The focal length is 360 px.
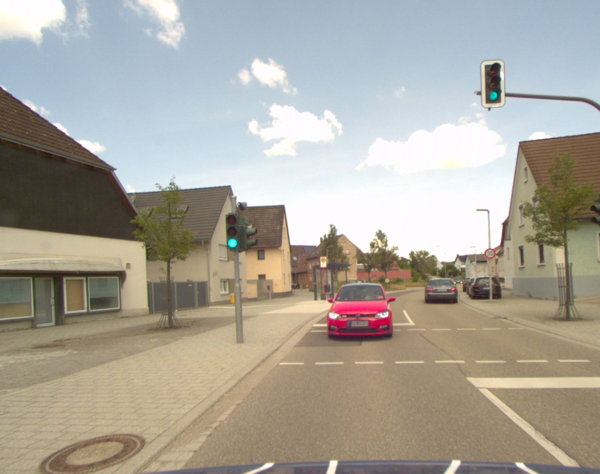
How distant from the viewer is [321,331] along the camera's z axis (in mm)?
11208

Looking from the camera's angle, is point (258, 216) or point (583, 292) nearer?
point (583, 292)

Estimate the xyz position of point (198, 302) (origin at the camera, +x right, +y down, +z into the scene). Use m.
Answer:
(-6.56, 4.44, 24.46)

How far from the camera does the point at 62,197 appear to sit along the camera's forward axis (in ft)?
55.8

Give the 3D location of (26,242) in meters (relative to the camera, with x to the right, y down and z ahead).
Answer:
(-10.66, 0.33, 15.50)

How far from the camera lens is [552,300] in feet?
57.9

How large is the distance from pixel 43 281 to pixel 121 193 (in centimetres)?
555

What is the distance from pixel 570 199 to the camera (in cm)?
1015

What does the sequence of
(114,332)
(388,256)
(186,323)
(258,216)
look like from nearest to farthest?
(114,332) < (186,323) < (258,216) < (388,256)

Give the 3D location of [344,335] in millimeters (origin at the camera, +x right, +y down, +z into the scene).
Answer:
(1297, 2790, 9858)

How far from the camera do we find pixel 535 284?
20719mm

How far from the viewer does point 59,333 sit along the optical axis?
1389 cm

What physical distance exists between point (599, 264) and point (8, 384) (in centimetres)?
2292

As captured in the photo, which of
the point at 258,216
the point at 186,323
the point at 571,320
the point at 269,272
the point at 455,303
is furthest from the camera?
the point at 258,216

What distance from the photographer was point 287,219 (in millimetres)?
43140

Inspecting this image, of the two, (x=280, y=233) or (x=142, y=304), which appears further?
(x=280, y=233)

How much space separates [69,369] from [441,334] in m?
8.75

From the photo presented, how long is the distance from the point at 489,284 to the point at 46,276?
74.4 feet

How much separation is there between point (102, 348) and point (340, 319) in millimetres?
6276

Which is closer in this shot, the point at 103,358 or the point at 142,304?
the point at 103,358

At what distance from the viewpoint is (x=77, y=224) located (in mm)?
17414

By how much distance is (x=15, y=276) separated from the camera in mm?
14902

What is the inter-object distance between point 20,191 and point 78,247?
2987 millimetres
